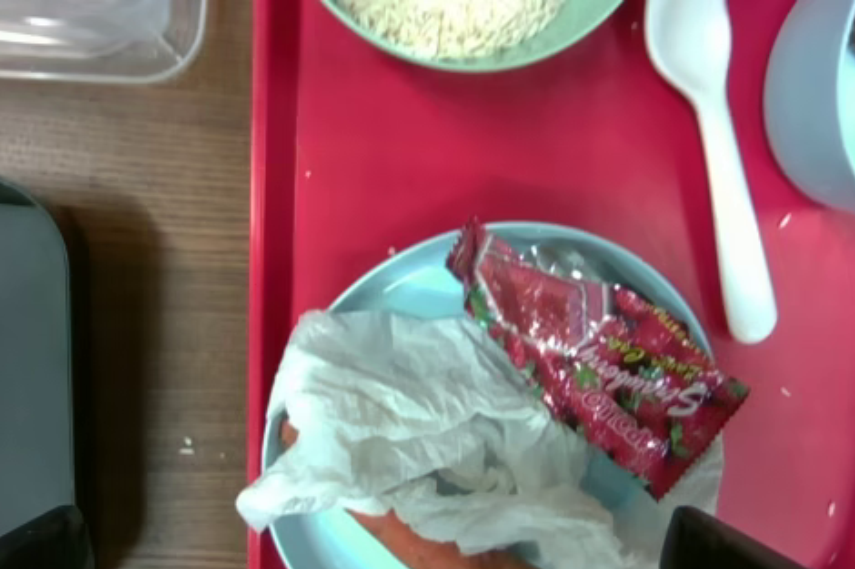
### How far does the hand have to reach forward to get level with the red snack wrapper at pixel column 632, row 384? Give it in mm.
roughly 126 millimeters

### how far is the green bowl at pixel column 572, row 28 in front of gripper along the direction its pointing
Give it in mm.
roughly 131 millimeters

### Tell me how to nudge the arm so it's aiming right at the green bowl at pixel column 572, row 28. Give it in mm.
right: 59 millimeters, up: 76 millimeters

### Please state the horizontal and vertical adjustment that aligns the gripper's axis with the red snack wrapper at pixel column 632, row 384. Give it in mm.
right: 98 millimeters, down: 48 millimeters

